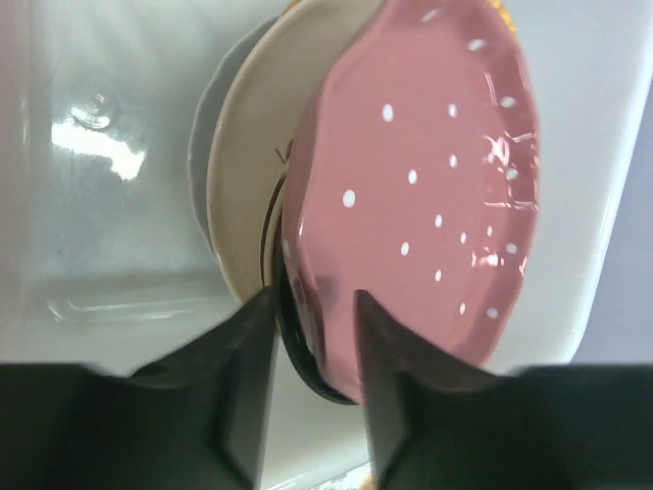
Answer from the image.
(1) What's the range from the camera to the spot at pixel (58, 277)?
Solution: 8.2 inches
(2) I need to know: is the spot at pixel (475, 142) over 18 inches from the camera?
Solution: no
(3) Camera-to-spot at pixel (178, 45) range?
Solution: 8.4 inches
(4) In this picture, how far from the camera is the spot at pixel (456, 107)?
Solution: 7.1 inches
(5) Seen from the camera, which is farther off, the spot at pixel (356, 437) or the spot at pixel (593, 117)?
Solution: the spot at pixel (593, 117)
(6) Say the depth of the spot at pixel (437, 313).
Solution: 8.2 inches
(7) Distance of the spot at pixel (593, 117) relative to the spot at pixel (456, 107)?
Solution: 7.1 inches
